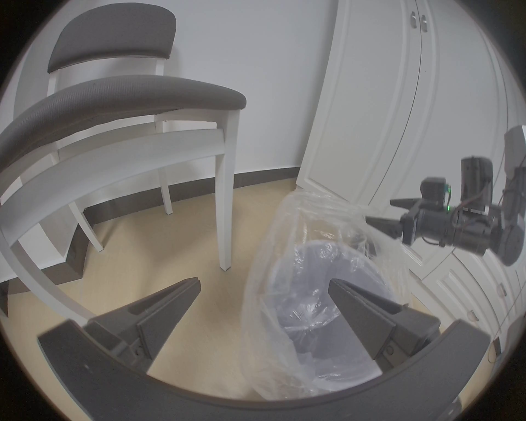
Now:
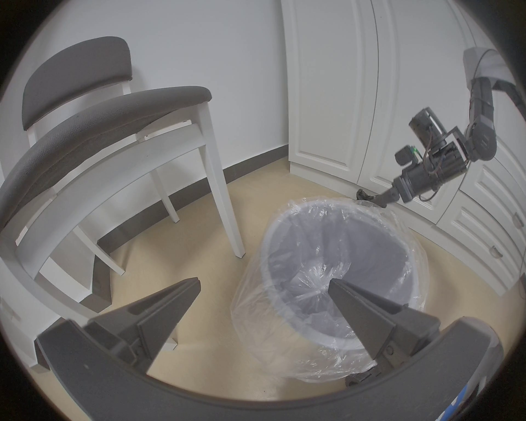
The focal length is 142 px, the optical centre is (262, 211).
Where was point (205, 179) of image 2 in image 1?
[212, 179]
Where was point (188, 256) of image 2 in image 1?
[172, 254]
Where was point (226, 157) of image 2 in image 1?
[240, 164]
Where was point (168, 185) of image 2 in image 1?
[171, 175]
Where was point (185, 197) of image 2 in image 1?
[185, 191]
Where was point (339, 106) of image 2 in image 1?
[360, 146]
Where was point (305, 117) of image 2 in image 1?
[324, 147]
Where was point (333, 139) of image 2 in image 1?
[344, 175]
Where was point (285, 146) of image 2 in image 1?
[296, 168]
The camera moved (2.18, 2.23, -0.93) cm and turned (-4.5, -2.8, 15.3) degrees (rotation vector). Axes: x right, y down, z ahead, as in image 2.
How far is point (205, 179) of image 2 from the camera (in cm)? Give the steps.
In image 1: (212, 179)
Lens distortion: small
Without the rotation = (212, 179) rotated by (4.5, 2.8, -15.3) degrees = (211, 181)
Parallax in x = 211 − 205 = 6 px, too small to triangulate
Estimated depth ≈ 71.1 cm
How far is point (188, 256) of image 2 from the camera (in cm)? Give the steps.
In image 1: (172, 254)
Lens distortion: too large to triangulate
Estimated depth ≈ 45.2 cm
